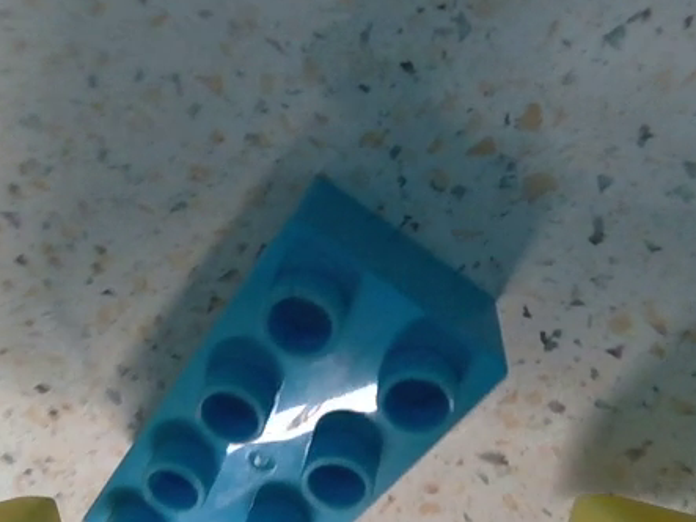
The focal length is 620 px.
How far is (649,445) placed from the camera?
9.5 cm

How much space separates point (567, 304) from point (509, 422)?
0.022 meters

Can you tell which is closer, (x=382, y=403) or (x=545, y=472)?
(x=382, y=403)

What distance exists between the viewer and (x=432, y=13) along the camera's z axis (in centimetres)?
7.6

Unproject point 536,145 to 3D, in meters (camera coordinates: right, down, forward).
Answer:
(0.024, -0.015, 0.081)

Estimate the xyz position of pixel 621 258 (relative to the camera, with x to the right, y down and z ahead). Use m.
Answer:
(0.036, 0.000, 0.085)

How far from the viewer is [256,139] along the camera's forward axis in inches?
3.34

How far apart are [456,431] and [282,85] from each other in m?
0.059

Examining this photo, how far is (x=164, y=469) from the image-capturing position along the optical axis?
0.079 metres

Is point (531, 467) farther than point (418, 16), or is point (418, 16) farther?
point (531, 467)

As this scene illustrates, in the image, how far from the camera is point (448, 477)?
4.02 inches

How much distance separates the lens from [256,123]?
84 mm

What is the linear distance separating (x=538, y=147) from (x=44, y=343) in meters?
0.085

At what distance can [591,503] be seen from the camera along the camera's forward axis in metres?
0.087

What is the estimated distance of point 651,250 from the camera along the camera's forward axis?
0.084 m

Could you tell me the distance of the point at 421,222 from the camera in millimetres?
86

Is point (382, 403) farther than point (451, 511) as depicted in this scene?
No

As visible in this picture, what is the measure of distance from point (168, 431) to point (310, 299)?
31 mm

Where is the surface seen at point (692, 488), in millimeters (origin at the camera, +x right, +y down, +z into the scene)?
(53, 35, 97)

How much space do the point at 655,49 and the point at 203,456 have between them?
0.247 ft

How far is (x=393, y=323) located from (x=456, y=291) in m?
0.014
